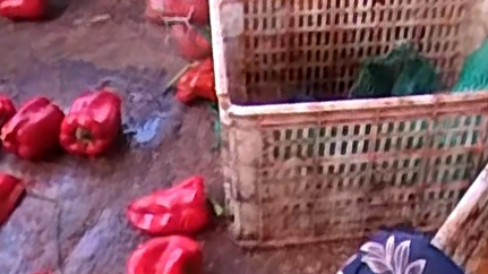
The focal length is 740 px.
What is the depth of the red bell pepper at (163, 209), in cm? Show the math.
Endpoints: (132, 225), (206, 194)
Physical size: about 12.9 cm
Size in pixels = sqrt((206 - 132)^2 + (225 - 194)^2) = 80 px
Depth = focal length * physical size / size in pixels = 740 * 12.9 / 80 = 119.3 cm
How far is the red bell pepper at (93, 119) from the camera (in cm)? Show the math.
Endpoints: (93, 92), (92, 157)
Physical size: about 11.7 cm
Size in pixels = sqrt((93 - 92)^2 + (157 - 92)^2) = 65 px
Depth = focal length * physical size / size in pixels = 740 * 11.7 / 65 = 133.2 cm
